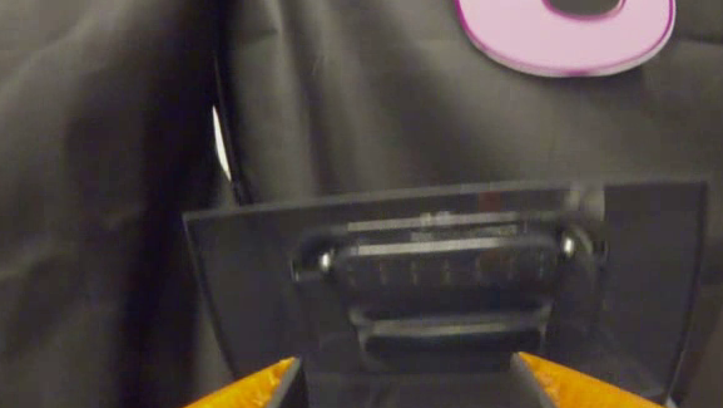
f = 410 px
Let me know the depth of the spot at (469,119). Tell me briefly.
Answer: About 47.1cm from the camera.
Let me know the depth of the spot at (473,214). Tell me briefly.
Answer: About 23.9cm from the camera.
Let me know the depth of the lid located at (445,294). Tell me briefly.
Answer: About 25.7cm from the camera.
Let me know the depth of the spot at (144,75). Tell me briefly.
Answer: About 32.6cm from the camera.
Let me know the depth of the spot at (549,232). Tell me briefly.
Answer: About 23.1cm from the camera.
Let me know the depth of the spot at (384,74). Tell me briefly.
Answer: About 48.4cm from the camera.
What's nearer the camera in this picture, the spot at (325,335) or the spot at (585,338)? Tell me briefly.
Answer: It's the spot at (585,338).
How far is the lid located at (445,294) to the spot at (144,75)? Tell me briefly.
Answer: Straight line: 33.3cm.
